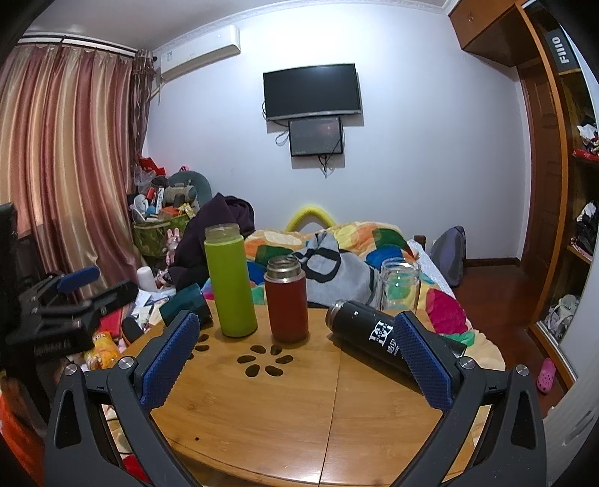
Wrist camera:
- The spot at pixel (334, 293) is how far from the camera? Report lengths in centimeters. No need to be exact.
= 57
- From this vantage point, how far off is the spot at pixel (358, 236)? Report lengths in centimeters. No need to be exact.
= 101
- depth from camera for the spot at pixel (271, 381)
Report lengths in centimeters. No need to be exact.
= 26
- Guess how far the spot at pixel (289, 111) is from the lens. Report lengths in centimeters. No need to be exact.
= 155
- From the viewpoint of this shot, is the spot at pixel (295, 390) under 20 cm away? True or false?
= false
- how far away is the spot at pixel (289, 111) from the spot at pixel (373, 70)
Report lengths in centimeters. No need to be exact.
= 78
